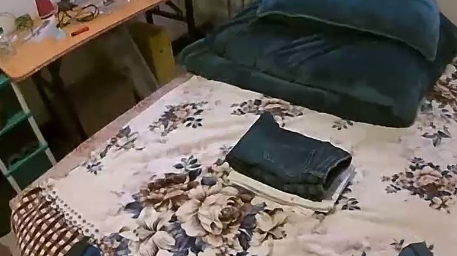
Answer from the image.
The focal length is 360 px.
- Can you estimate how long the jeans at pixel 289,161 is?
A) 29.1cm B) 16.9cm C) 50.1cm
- A
